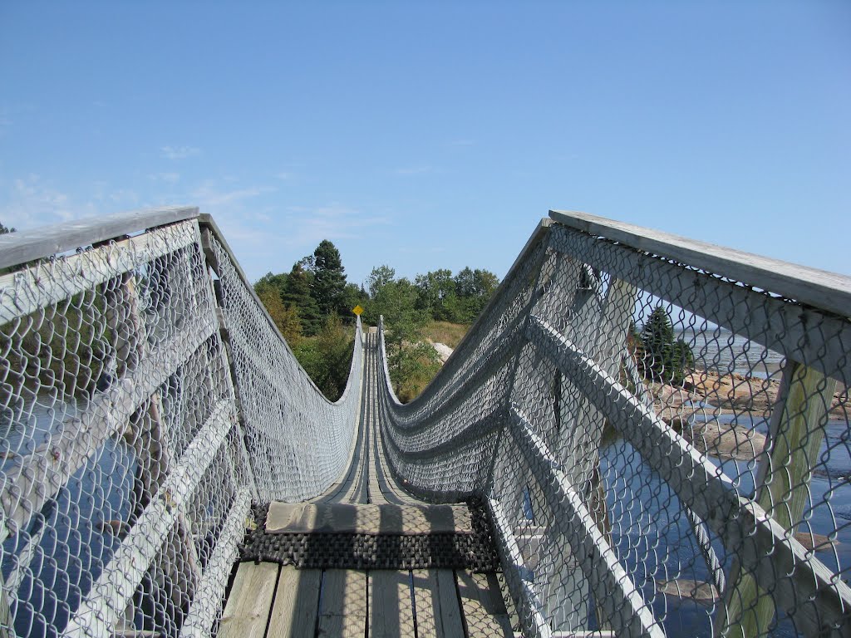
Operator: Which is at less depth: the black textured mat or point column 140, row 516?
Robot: Point column 140, row 516.
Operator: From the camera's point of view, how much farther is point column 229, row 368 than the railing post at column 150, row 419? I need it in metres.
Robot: 0.69m.
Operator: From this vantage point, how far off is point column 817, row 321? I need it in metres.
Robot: 1.57m.
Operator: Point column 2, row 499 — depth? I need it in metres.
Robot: 1.64m.
